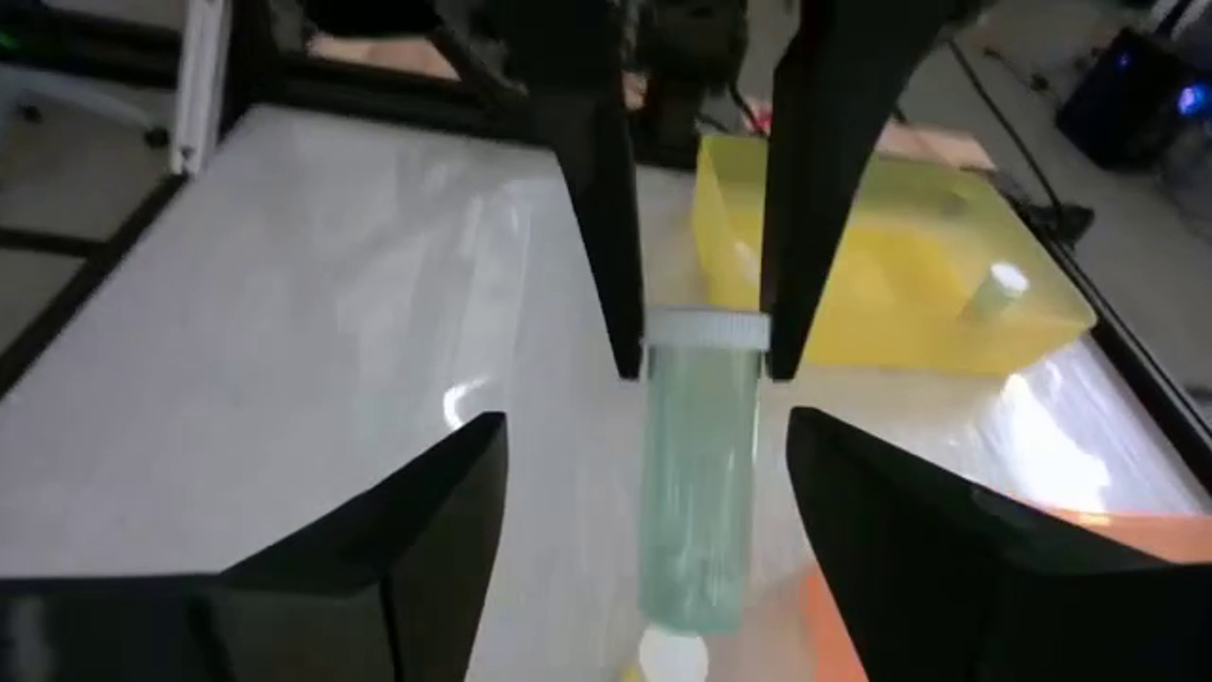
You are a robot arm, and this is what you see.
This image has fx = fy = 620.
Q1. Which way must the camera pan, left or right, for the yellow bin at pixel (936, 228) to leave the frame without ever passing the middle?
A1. left

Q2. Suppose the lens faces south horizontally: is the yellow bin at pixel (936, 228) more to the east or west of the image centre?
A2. west

